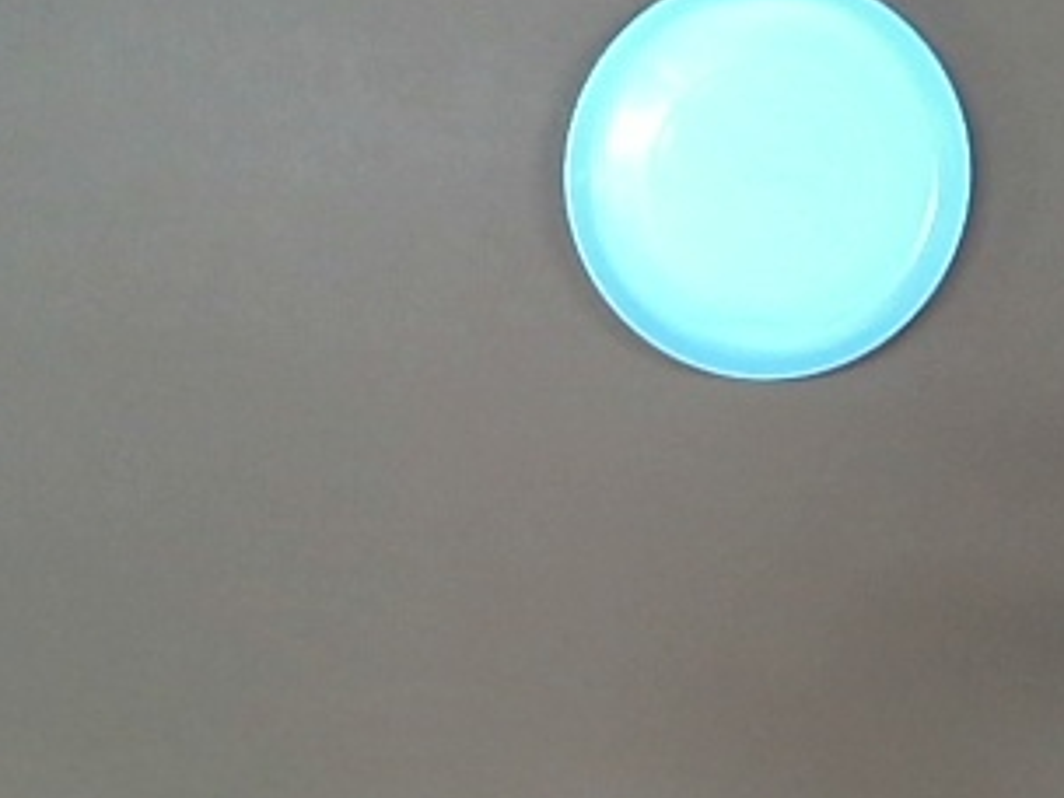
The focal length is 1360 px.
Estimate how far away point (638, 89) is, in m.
0.625
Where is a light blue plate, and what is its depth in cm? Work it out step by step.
Pixel: (768, 169)
Edges: (565, 175), (967, 175)
Apparent size = 967 − 565 = 402 px
Actual size ≈ 18.5 cm
Distance from the camera = focal length × actual size ÷ apparent size = 1360 × 18.5 ÷ 402 = 62.6 cm
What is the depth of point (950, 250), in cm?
62.7
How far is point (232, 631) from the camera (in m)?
0.680
